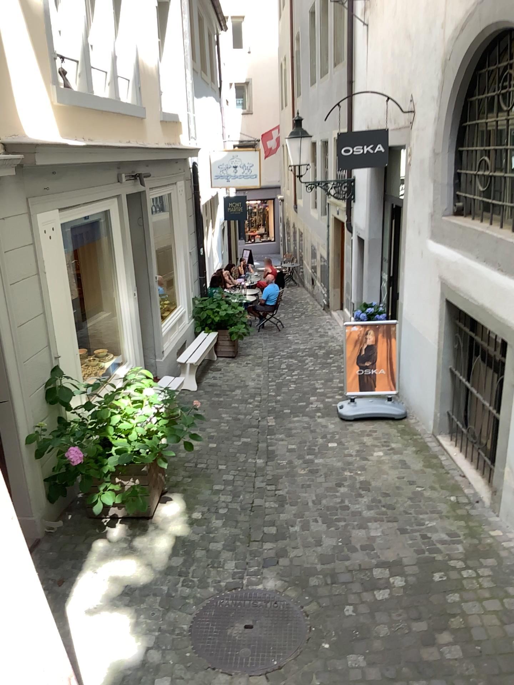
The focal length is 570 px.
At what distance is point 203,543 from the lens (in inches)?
169

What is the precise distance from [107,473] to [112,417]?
0.50 meters

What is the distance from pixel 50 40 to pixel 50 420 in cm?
302

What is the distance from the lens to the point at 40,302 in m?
4.30

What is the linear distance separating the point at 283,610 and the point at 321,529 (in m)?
0.91

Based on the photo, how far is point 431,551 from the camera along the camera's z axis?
13.1ft

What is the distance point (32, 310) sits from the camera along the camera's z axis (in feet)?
13.6

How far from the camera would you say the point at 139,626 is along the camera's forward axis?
3482mm

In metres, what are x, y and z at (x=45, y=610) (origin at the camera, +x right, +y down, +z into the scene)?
(-0.88, 1.12, 2.37)

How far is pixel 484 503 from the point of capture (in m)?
4.47

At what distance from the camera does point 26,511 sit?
13.8 feet

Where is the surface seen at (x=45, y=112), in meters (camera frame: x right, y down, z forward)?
(-1.66, -1.78, 4.45)

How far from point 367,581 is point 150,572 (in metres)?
1.48

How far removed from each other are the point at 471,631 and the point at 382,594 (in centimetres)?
57

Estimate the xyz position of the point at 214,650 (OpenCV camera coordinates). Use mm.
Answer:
(-254, 1797, 3309)

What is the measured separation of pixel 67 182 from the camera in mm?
4777

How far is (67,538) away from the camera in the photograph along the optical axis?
4277 millimetres
